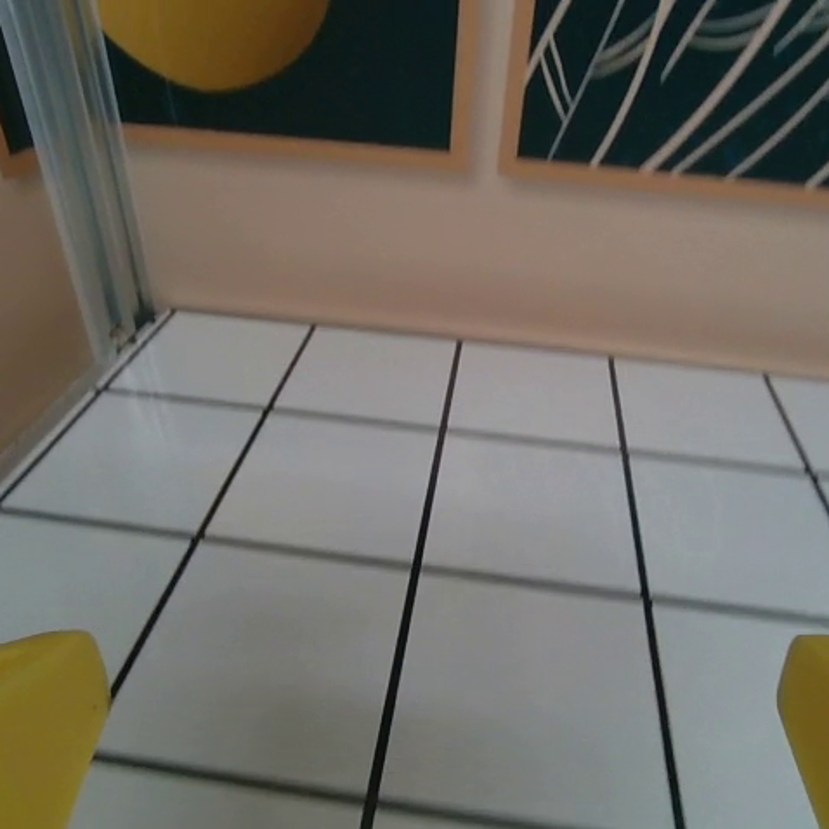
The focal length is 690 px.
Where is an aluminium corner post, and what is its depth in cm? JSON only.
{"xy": [82, 189], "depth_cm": 44.6}
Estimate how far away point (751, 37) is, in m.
0.370
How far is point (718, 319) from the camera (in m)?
0.464
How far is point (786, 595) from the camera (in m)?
0.298
